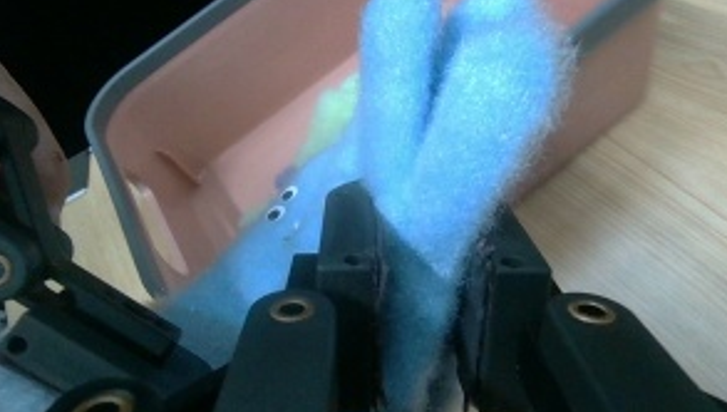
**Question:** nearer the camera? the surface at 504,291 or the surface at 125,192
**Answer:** the surface at 504,291

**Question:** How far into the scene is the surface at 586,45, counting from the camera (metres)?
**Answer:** 0.208 meters

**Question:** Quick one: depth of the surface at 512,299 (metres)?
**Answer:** 0.071 meters

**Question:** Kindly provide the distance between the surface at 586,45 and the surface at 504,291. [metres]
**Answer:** 0.170 meters

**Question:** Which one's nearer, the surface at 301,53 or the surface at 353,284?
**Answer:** the surface at 353,284

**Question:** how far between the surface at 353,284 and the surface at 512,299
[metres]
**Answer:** 0.021 meters

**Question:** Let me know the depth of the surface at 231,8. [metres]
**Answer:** 0.321 meters

